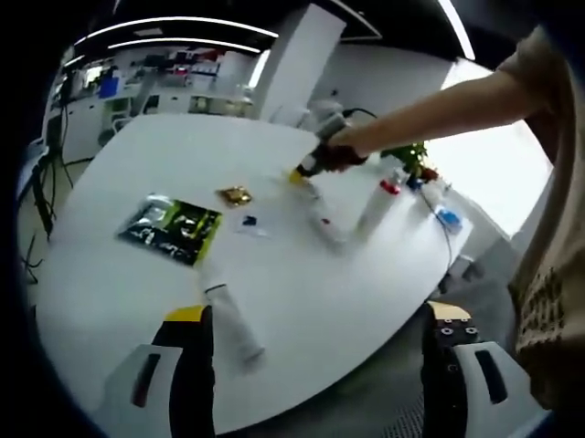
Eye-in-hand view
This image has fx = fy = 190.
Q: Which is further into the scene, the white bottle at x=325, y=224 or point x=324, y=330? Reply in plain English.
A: From the camera's viewpoint, the farther of the white bottle at x=325, y=224 and point x=324, y=330 is the white bottle at x=325, y=224.
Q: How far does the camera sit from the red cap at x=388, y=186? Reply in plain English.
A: The depth of the red cap at x=388, y=186 is 14.0 inches.
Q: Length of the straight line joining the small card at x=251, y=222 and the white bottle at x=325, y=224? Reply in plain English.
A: The actual distance between the small card at x=251, y=222 and the white bottle at x=325, y=224 is close to 5.2 inches.
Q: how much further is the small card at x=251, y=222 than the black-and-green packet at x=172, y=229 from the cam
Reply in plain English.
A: Relative to the camera, the small card at x=251, y=222 is deeper than the black-and-green packet at x=172, y=229 by 3.5 inches.
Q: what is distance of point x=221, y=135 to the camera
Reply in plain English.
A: The depth of point x=221, y=135 is 24.4 inches.
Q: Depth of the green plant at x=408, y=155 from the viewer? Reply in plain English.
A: The green plant at x=408, y=155 is at a depth of 36.6 inches.
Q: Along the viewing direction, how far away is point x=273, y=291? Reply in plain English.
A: Point x=273, y=291 lies at roughly 9.4 inches from the camera.
